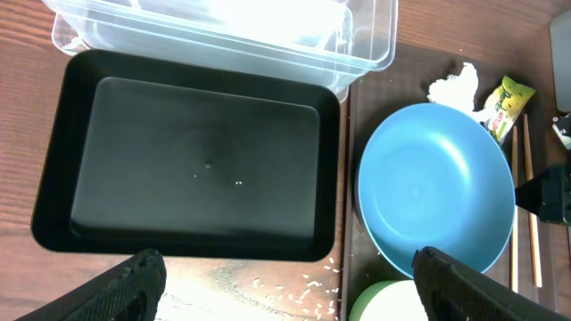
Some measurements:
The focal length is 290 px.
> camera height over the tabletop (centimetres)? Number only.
32.5
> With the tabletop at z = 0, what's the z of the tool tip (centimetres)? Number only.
22.8
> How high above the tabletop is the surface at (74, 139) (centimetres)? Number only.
1.7
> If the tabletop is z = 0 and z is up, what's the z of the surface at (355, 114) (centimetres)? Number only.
0.0
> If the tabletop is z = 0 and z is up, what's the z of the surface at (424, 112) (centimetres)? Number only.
3.8
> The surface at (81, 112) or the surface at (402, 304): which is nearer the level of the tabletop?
surface at (81, 112)
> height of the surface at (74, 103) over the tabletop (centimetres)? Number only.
2.7
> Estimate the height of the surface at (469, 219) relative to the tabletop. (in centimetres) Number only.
1.8
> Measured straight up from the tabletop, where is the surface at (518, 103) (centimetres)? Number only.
1.9
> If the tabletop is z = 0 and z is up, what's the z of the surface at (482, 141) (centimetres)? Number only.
4.2
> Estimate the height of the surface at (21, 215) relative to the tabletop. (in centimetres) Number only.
0.0
